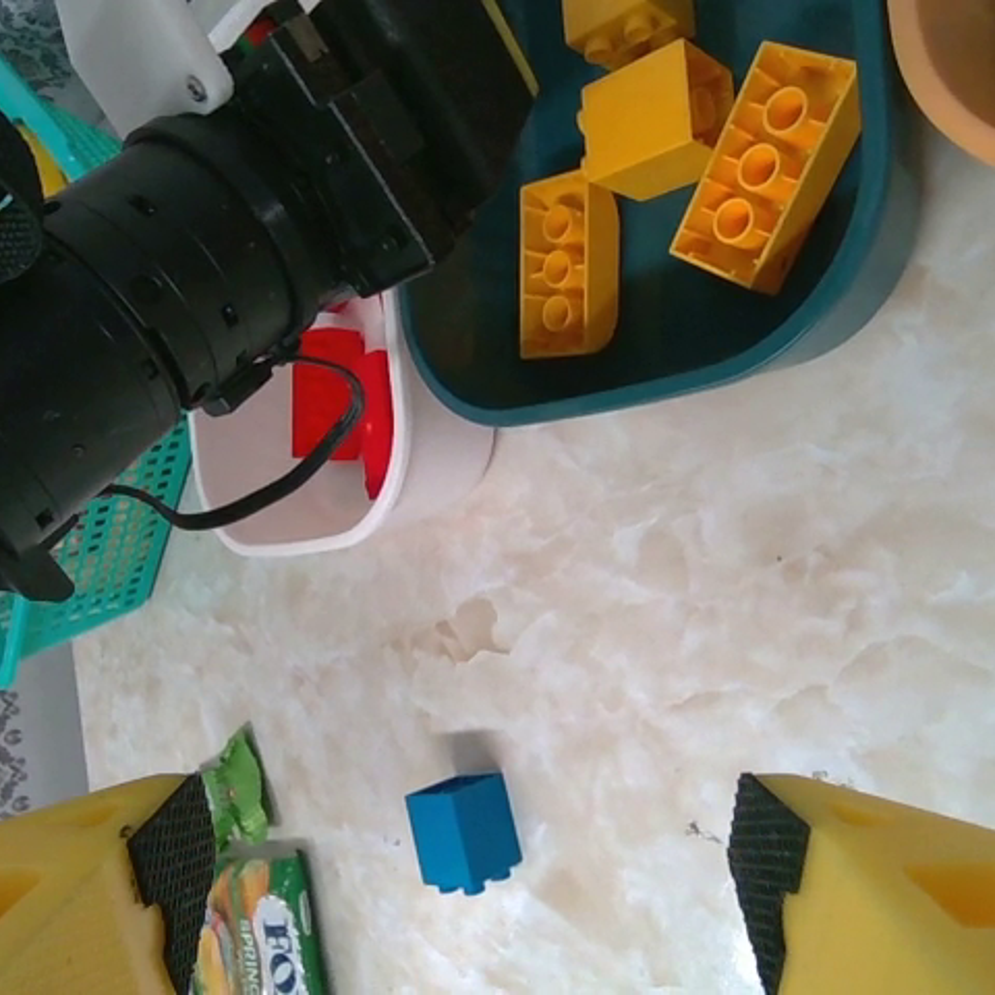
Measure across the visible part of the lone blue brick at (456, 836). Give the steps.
Actual size ≈ 4.4 cm
Edge pixels: (415, 846), (514, 823)
Size in the image = √((514 - 415)² + (846 - 823)²) = 102 px
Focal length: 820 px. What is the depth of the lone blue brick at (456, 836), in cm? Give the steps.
Depth = focal length · actual size / size in the image = 820 · 4.4 / 102 = 35.4 cm
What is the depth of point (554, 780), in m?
0.337
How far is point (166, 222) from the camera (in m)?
0.174
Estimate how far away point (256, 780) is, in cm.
49.8
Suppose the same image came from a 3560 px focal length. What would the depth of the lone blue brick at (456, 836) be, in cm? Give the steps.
Depth = focal length · actual size / size in the image = 3560 · 4.4 / 102 = 153.6 cm
